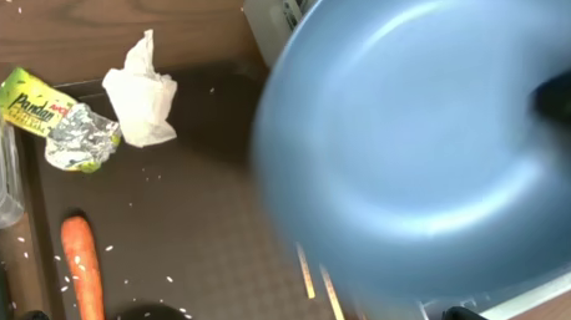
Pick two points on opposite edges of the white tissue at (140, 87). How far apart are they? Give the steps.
True span ≈ 10.6 cm
Edges: (127, 53), (162, 141)
Span in pixels = √((162 − 127)² + (141 − 53)²) = 95 px
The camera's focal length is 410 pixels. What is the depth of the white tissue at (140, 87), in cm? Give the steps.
Depth = focal length × true span ÷ span in pixels = 410 × 10.6 ÷ 95 = 45.7 cm
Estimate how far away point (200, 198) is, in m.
0.447
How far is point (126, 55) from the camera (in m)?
0.488
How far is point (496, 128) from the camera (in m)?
0.222
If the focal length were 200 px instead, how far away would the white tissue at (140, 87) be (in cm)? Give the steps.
Depth = focal length × true span ÷ span in pixels = 200 × 10.6 ÷ 95 = 22.3 cm
